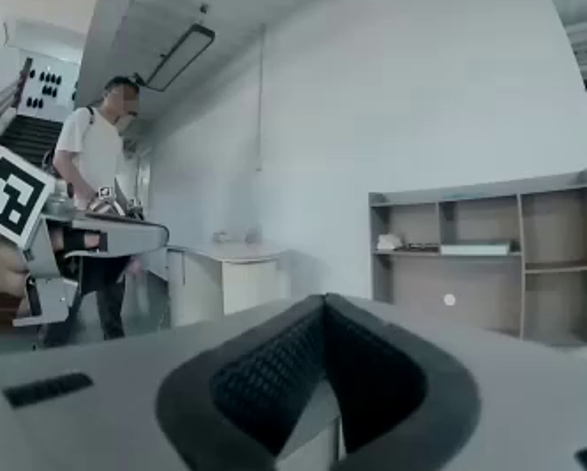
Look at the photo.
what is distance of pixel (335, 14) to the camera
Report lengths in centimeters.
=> 131.6 cm
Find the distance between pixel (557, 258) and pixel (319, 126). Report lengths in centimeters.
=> 136.1 cm
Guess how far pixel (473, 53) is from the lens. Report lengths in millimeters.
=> 818 mm
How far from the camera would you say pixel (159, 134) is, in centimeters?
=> 377.9 cm
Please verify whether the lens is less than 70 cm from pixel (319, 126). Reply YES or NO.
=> NO
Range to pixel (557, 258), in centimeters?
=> 72.8 cm
